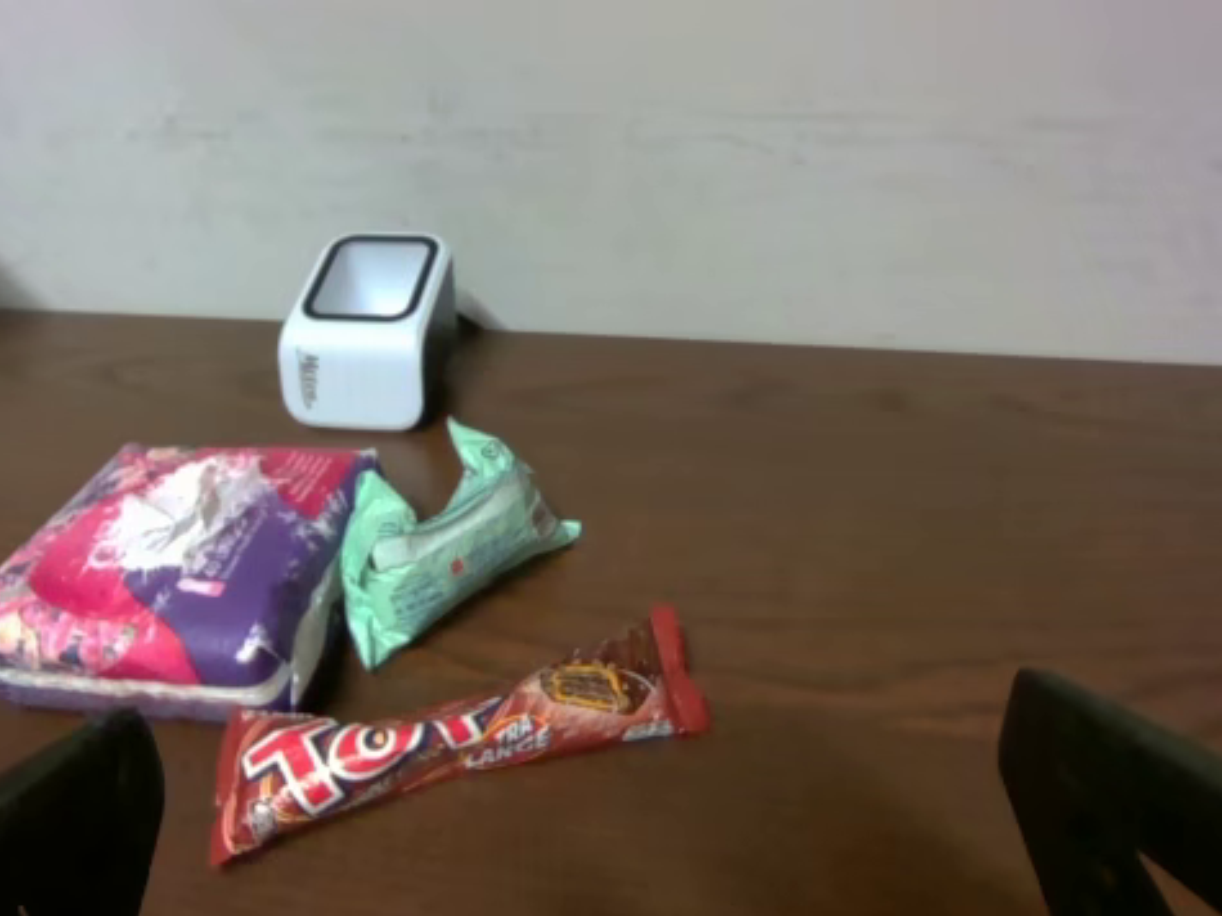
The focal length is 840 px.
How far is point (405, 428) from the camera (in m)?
0.493
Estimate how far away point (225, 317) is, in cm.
66.4
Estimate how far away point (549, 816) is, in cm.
27.4
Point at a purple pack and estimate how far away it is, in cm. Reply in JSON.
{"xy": [158, 603], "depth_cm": 28.8}
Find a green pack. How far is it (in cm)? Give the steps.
Position in the image: (415, 567)
Edge pixels: (345, 585), (527, 469)
Size in the image = √((527 − 345)² + (585 − 469)²) = 216 px
Real size ≈ 8.9 cm
Depth = focal length × real size ÷ size in the image = 840 × 8.9 ÷ 216 = 34.6 cm
